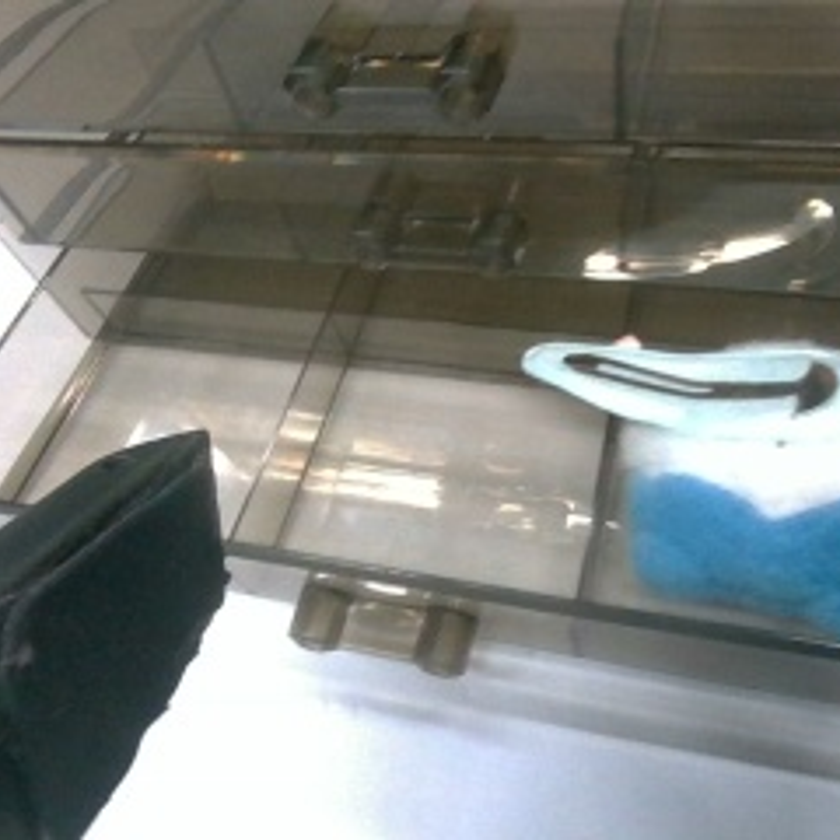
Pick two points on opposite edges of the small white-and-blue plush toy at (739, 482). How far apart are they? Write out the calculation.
Physical size ~ 5.1 cm
Opposite edges: (711, 598), (773, 343)
Size in the image = sqrt((773 - 711)**2 + (598 - 343)**2) = 262 px
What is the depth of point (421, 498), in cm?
17.6
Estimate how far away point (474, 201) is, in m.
0.15
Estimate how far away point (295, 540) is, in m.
0.17
